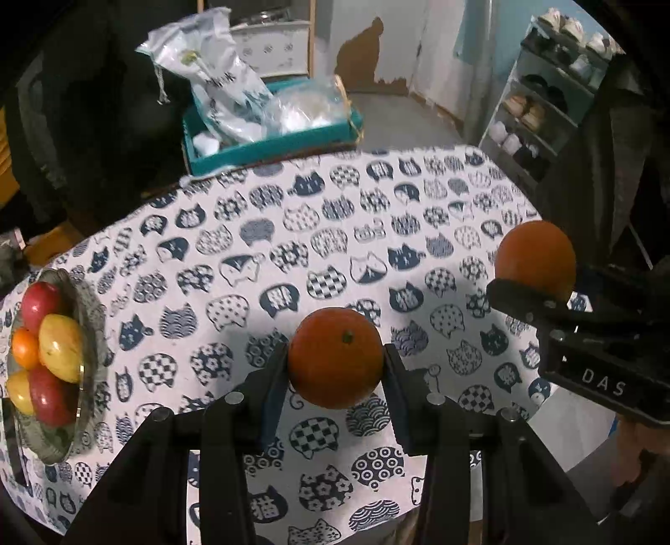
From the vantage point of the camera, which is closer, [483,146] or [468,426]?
[468,426]

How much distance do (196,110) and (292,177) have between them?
398mm

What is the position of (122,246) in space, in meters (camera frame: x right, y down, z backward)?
(-0.259, -0.045, -0.235)

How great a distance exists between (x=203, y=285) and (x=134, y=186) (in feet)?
2.049

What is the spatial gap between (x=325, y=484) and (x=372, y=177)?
0.351m

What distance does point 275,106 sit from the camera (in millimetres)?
413

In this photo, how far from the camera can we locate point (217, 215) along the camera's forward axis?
277mm

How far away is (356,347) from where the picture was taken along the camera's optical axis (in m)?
0.096

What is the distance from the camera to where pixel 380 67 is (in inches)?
47.90

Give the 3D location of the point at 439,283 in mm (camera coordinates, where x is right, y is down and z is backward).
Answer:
(121, 1, -276)

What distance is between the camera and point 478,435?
0.198 feet

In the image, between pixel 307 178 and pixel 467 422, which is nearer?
pixel 467 422

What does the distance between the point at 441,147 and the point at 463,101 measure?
4.451 feet

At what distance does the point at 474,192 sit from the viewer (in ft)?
1.144

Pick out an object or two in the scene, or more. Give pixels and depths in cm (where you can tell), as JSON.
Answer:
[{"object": "cat-print tablecloth", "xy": [293, 235], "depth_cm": 28.4}, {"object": "shoe rack", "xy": [540, 113]}, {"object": "grey bowl", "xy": [61, 437]}, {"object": "teal tray", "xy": [268, 149], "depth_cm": 40.8}]

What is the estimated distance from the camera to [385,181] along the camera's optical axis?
0.329m

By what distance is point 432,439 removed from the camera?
62 millimetres

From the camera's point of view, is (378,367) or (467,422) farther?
(378,367)
